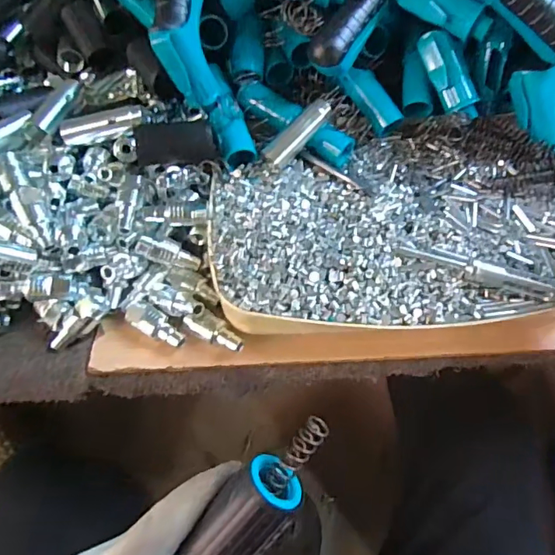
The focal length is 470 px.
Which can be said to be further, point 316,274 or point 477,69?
point 477,69

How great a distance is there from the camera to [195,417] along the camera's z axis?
948 millimetres

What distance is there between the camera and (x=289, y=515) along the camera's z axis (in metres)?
0.23

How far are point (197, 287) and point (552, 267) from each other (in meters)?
0.29

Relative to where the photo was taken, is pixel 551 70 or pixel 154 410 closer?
pixel 551 70

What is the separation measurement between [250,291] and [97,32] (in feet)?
1.16

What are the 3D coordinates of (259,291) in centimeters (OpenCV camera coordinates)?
(-1.2, 1.0, 35.7)

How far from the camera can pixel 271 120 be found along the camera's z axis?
0.44 metres

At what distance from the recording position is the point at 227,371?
0.39 meters

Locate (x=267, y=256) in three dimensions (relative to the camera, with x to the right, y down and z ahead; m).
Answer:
(-0.007, -0.017, 0.365)

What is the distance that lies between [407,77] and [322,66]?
0.10 meters

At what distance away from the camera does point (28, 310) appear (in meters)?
0.42

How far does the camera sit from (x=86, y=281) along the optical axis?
1.382 feet

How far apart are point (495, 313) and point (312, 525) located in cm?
64.0

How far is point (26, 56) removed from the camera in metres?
0.57

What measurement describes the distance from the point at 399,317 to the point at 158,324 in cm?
18.8

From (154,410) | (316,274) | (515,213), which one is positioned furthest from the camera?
(154,410)

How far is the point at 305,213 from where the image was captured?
38.5 centimetres

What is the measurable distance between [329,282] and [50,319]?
227mm

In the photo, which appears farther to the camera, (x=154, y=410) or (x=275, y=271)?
(x=154, y=410)

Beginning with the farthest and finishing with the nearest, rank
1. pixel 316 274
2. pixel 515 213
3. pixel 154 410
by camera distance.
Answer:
pixel 154 410 > pixel 515 213 > pixel 316 274

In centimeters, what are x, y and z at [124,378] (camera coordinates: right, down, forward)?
(-12.0, 8.0, 40.0)

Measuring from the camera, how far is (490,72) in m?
0.42
